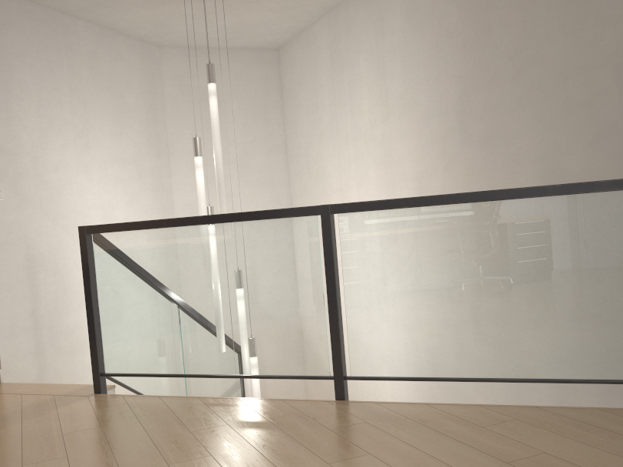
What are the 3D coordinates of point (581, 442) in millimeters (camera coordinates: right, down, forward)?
(1036, 802, 2596)

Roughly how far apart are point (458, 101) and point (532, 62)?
27.3 inches

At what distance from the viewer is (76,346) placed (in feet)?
17.2

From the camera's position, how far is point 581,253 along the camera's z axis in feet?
9.90

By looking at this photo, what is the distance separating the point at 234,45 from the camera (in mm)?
6778

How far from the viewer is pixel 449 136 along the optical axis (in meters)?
4.45

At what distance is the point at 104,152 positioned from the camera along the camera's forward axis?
18.8ft

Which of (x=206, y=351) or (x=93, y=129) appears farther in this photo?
(x=93, y=129)

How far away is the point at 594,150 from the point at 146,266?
2.46 metres

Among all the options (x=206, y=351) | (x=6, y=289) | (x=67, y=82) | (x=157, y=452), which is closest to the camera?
(x=157, y=452)

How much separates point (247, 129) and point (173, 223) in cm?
332

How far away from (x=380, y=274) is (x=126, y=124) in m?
3.51

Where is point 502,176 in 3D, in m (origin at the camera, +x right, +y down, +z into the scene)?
(1.12, -0.33, 4.01)

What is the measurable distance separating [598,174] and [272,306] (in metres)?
1.76

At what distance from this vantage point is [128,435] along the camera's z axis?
3152mm

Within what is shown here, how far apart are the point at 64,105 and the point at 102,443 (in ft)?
10.3

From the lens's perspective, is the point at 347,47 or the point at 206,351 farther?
the point at 347,47

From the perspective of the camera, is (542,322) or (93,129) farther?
(93,129)

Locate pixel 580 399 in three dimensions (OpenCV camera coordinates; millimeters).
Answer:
(1417, 873, 3567)

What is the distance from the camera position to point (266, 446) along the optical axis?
2835mm

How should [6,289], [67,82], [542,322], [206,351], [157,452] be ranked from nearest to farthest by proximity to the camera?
[157,452]
[542,322]
[206,351]
[6,289]
[67,82]

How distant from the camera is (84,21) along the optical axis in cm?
560

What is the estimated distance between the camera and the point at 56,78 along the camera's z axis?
17.2 ft
